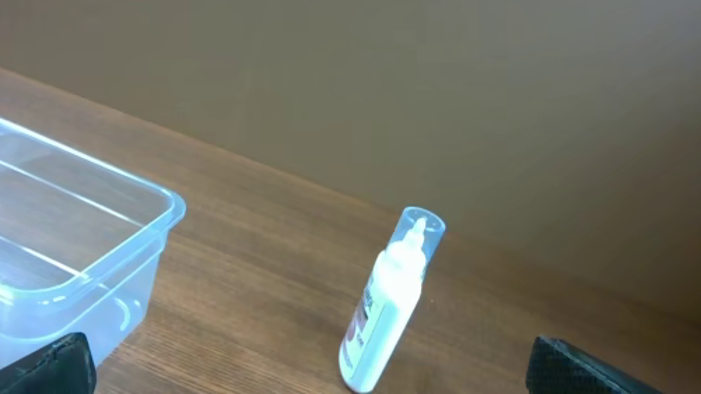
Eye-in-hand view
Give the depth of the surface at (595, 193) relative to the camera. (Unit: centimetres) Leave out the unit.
59.2

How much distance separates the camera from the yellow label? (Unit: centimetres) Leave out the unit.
yellow label not visible

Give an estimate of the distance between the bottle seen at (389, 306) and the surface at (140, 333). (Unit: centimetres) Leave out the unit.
17.6

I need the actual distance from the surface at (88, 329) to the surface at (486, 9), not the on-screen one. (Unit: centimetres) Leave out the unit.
49.4

